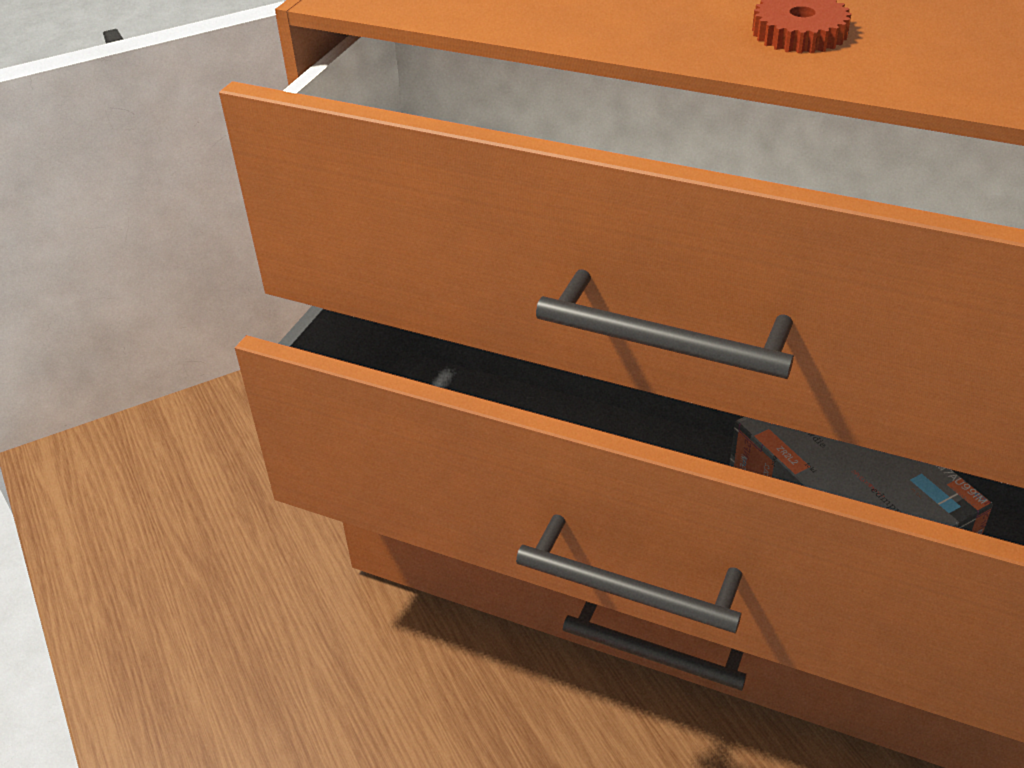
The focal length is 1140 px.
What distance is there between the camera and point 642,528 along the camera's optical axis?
1.958ft

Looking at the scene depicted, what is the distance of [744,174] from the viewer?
664 millimetres

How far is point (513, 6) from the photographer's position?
609 mm

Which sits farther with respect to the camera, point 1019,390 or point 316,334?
point 316,334

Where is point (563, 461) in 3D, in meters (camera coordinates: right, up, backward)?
(0.027, -0.040, -0.589)

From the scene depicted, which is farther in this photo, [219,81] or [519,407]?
[219,81]

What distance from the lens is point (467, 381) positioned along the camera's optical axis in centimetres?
80.2

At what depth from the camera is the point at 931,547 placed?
1.713ft

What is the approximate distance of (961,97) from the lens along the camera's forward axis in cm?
51.8

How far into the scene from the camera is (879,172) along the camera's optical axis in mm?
629

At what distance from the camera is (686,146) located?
2.190ft

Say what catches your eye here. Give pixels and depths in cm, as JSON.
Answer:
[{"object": "gear", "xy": [801, 24], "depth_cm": 55.6}]

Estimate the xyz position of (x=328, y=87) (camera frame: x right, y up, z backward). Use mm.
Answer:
(-104, 168, -647)

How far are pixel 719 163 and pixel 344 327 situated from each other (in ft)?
0.841

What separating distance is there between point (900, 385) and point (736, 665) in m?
0.260

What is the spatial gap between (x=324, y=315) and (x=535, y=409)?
0.529ft

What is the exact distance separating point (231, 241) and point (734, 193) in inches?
23.02

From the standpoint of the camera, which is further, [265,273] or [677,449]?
[677,449]
